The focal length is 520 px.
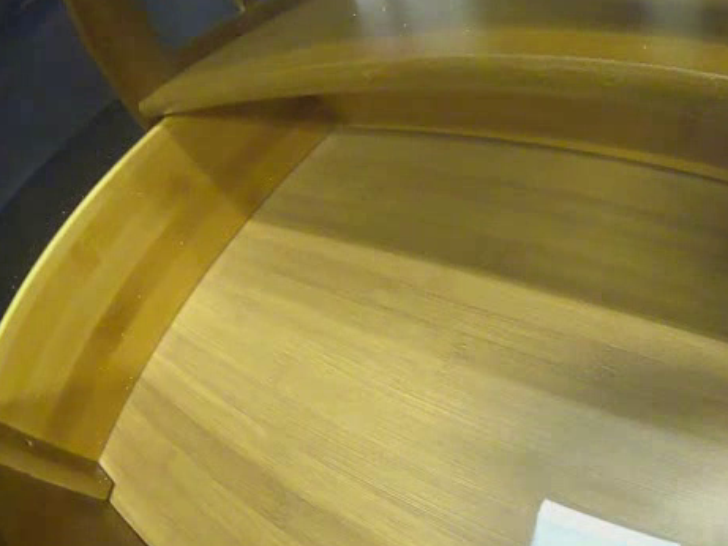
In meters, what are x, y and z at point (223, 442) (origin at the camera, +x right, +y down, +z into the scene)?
(-0.068, 0.080, 0.216)

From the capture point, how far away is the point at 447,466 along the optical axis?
16.8 cm

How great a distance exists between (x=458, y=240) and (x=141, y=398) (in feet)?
0.638

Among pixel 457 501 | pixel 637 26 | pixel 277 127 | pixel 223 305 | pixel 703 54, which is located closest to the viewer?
pixel 703 54

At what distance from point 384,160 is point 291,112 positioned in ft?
0.263

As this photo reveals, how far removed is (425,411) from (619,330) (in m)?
0.083

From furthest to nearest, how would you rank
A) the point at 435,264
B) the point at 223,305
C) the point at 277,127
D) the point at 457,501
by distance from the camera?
the point at 277,127 → the point at 223,305 → the point at 435,264 → the point at 457,501

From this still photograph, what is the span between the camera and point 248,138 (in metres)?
0.320

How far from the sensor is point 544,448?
0.157 m

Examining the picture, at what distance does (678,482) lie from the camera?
128 mm

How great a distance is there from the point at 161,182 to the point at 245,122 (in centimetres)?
6.8

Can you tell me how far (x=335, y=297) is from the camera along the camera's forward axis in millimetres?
252

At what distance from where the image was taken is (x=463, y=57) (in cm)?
13.6

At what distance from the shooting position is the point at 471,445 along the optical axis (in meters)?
0.170

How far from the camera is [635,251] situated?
0.202 meters

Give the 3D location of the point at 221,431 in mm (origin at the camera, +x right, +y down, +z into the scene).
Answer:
(-69, 76, 221)

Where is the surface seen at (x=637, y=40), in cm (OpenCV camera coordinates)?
(6.4, -7.7, 11.4)

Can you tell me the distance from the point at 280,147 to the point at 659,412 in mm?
292

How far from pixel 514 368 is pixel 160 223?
21.8 centimetres

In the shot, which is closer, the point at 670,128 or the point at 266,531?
the point at 266,531

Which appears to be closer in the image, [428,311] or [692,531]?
[692,531]

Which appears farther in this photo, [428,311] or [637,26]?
[428,311]

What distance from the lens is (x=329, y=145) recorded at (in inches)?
14.15
